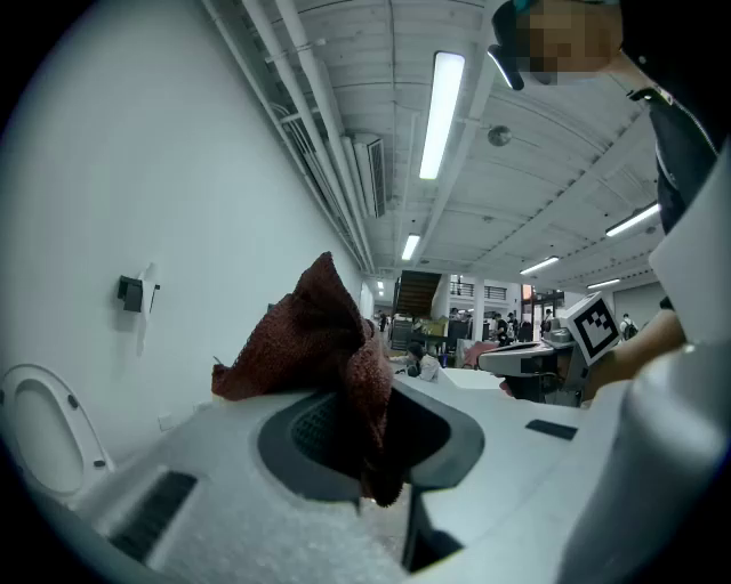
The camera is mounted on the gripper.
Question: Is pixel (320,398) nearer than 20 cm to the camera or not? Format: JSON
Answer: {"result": true}

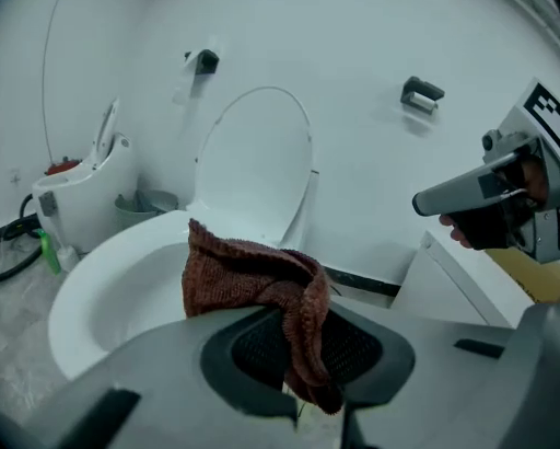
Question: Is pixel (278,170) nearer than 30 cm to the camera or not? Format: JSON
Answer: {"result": false}

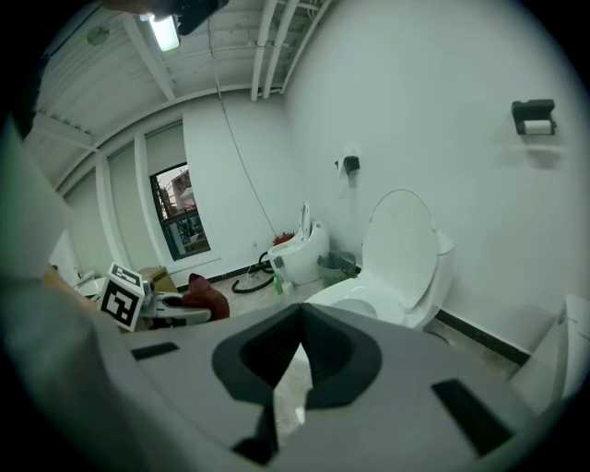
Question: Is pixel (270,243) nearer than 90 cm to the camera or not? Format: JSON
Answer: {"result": false}

